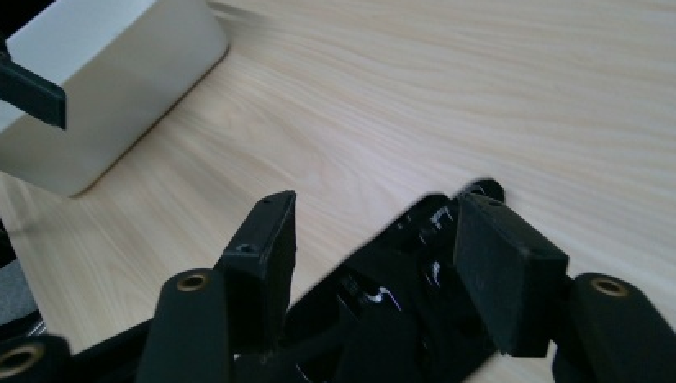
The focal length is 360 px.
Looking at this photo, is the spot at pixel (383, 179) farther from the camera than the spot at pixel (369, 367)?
yes
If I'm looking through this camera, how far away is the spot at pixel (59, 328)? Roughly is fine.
30 cm
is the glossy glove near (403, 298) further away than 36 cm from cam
no
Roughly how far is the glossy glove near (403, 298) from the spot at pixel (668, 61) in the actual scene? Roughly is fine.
24 cm
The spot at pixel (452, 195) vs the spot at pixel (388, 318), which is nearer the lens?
the spot at pixel (388, 318)
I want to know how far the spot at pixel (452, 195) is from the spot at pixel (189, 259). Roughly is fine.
21 cm
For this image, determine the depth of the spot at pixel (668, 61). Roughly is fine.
23 cm
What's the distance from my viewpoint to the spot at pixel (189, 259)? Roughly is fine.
29 cm
